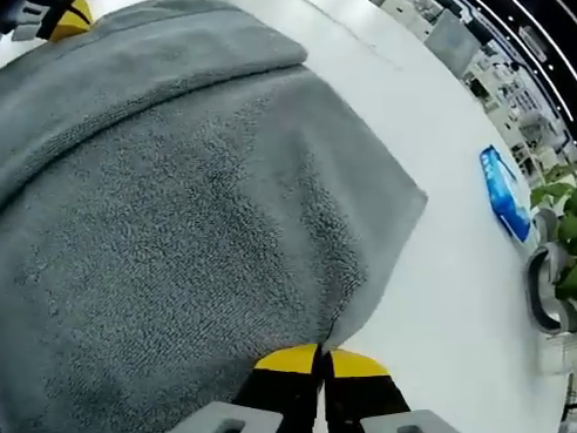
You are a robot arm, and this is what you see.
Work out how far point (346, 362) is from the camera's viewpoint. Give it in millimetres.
about 81 mm
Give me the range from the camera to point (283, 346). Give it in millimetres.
about 105 mm
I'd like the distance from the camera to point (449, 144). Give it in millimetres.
about 294 mm
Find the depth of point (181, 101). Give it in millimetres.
about 136 mm
